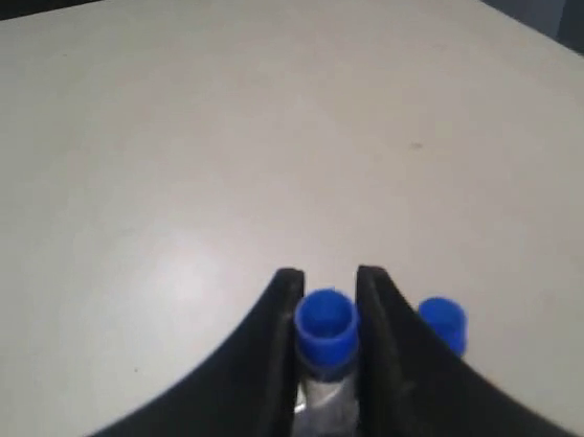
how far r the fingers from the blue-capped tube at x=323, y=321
22 millimeters
